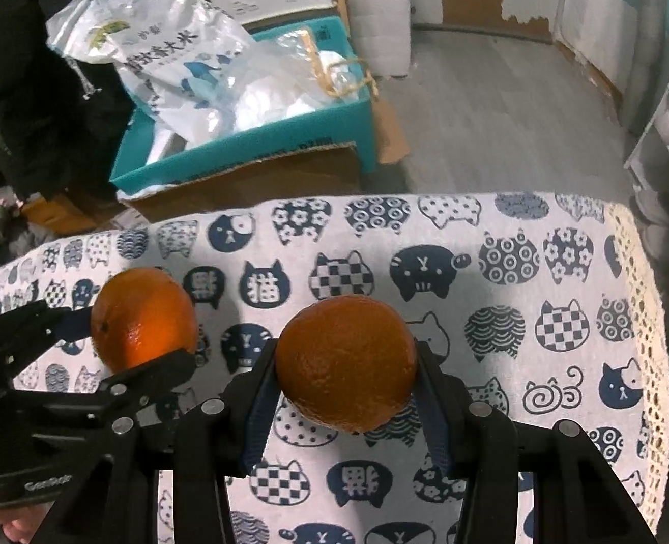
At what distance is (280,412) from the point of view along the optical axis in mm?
186

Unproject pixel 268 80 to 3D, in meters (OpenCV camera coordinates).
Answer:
(-0.081, -0.228, 0.319)

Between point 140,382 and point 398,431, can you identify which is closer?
point 140,382

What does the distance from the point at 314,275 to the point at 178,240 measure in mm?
116

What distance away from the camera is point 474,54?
919 millimetres

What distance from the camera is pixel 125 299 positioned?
13.1cm

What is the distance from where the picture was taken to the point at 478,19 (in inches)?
37.24

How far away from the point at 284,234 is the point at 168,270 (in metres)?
0.104

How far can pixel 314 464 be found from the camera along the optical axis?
170 millimetres

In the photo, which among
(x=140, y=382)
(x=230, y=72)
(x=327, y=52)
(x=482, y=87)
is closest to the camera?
(x=140, y=382)

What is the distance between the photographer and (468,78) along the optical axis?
847 mm

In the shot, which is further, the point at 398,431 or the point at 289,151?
the point at 289,151

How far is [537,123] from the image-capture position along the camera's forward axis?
0.721 meters

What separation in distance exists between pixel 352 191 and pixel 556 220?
0.967 ft

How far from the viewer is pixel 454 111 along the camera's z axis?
0.778 meters

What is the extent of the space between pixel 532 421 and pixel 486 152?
729mm

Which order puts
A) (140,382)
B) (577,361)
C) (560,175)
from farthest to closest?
(560,175) > (577,361) > (140,382)

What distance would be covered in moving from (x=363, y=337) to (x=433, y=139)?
2.570 feet

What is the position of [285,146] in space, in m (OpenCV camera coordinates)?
(-0.057, -0.143, 0.338)

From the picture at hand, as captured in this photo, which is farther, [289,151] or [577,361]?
[289,151]

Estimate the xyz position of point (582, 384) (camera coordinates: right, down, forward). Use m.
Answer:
(0.154, 0.071, 0.142)

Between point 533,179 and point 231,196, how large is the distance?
68.9 cm

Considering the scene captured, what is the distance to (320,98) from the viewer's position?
1.046 feet
